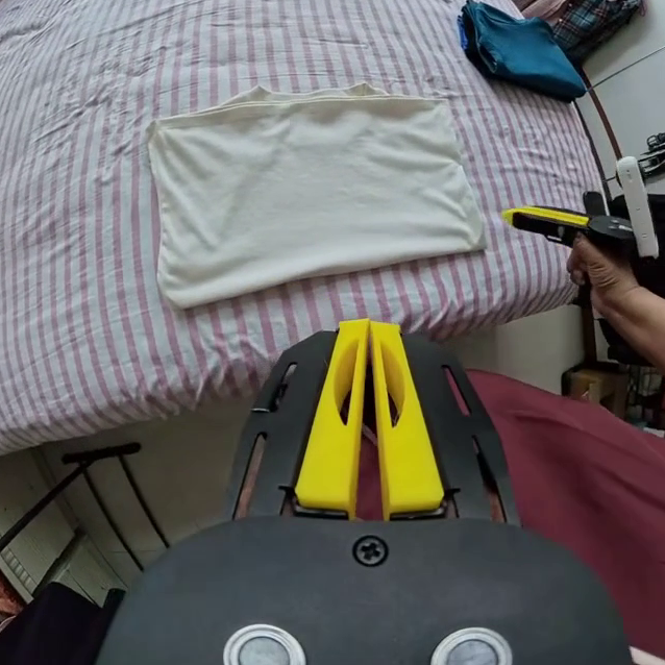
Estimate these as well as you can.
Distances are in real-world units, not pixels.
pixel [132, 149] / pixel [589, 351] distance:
83 in.
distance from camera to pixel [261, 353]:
16 in.
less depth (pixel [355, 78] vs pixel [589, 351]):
Pixel [355, 78].
